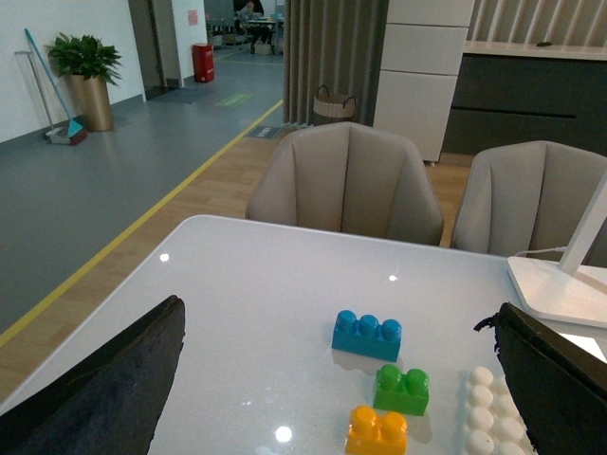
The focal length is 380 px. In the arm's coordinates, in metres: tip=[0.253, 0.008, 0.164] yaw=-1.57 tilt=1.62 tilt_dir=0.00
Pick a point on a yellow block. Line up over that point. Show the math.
Yellow block: at (377, 431)
Going straight down, the gripper lands: below the picture
Error right in the picture ~ 0.080 m
Error up in the picture ~ 0.174 m
Picture right, in the arm's axes = (cos(yaw), sin(yaw)) = (cos(-1.57), sin(-1.57)) = (0.001, -1.000)
Picture up, in the arm's axes = (-sin(yaw), cos(yaw)) = (1.000, 0.001)
Move = error right * picture right + error up * picture up = 0.080 * (0.001, -1.000) + 0.174 * (1.000, 0.001) = (0.174, -0.080) m
Target = tip + move = (0.253, 0.008) + (0.174, -0.080) = (0.427, -0.072) m
Distance to move = sqrt(0.174**2 + (-0.080)**2) = 0.192 m
Lined up before moving (within 0.02 m)? 0.192 >= 0.02, so no
